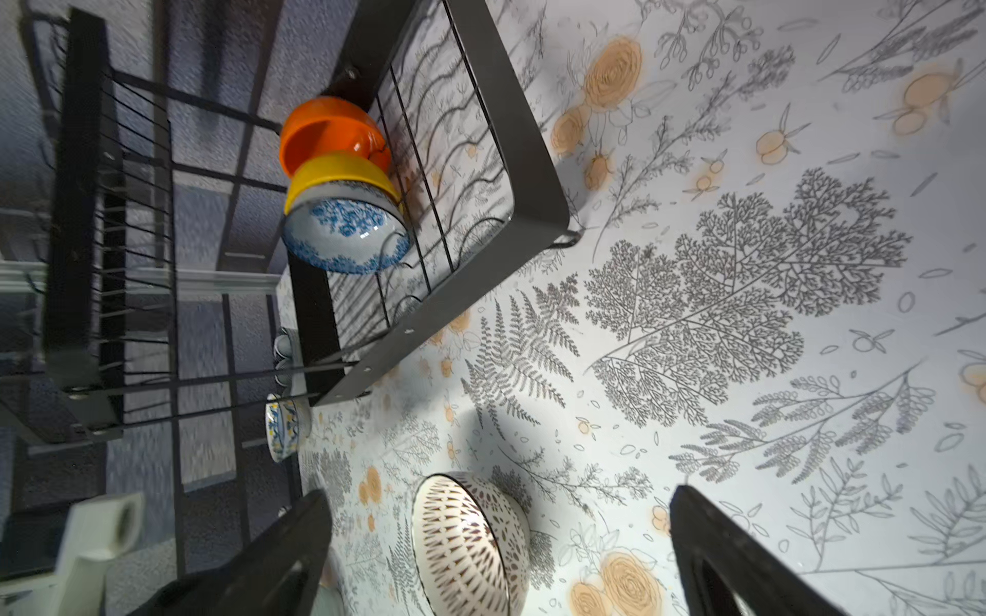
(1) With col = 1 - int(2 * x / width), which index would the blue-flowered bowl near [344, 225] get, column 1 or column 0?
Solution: Column 1.
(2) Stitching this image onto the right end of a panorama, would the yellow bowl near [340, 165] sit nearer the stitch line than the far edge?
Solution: Yes.
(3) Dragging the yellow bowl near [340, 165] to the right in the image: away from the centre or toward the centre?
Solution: Toward the centre.
